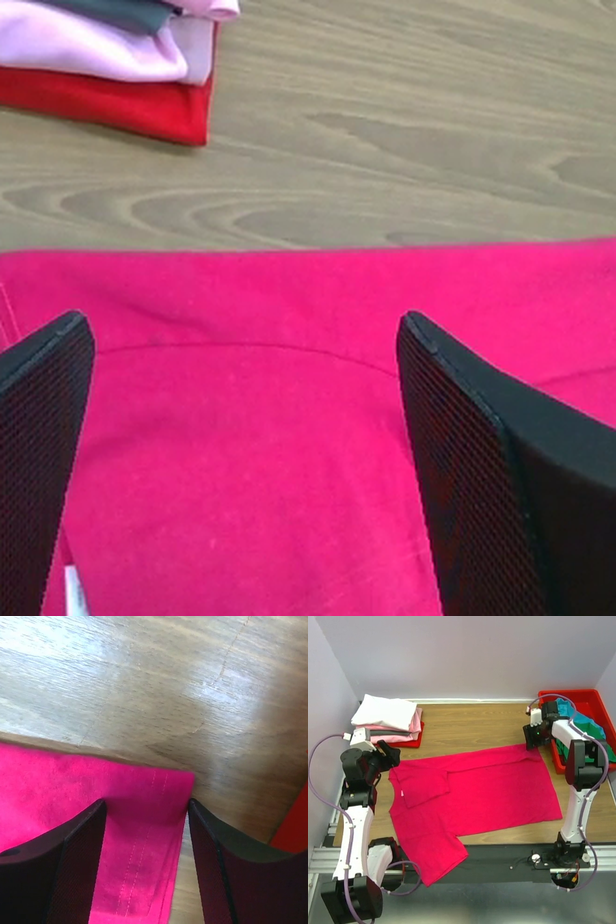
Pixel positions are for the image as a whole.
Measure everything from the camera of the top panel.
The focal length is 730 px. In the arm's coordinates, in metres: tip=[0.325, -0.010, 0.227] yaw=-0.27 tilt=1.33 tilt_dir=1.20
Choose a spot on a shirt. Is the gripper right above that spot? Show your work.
Shirt: at (285, 488)
Where the gripper would land: (86, 459)
Offset right in the image ~ 0.095 m
Offset up in the image ~ -0.009 m
Image right, in the arm's axes = (cos(yaw), sin(yaw)) = (cos(-0.27), sin(-0.27)) = (0.964, -0.267)
Image up, in the arm's axes = (-sin(yaw), cos(yaw)) = (0.267, 0.964)
Move = offset right * image right + offset up * image up = 0.095 * (0.964, -0.267) + (-0.009) * (0.267, 0.964) = (0.089, -0.034) m
Target = tip + move = (0.325, -0.010) + (0.089, -0.034) = (0.414, -0.044) m
Distance to move = sqrt(0.089**2 + (-0.034)**2) = 0.095 m
Lined up (within 0.02 m)? 0.095 >= 0.02, so no
